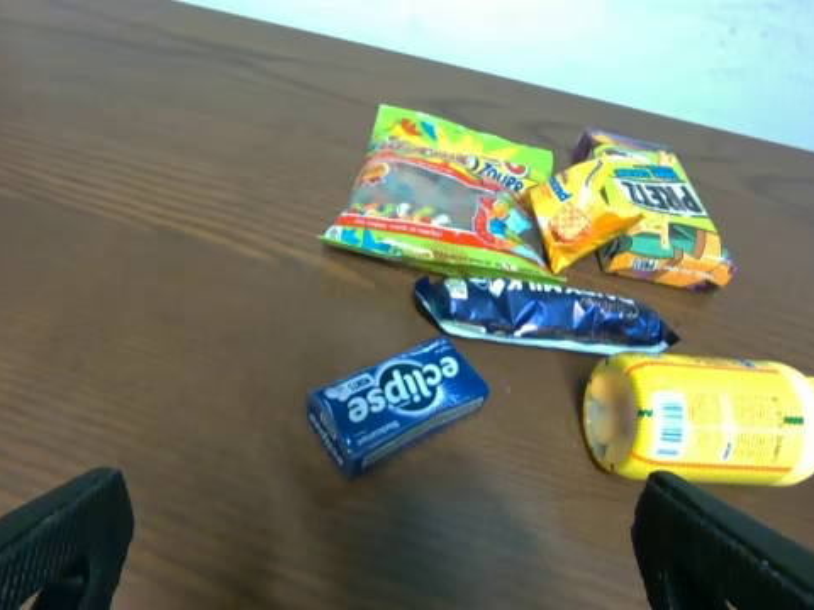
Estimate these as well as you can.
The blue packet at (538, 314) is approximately 3.5 cm in width.
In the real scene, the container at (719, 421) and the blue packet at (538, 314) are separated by 10.1 cm, point to point.
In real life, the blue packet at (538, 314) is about 14.4 cm long.
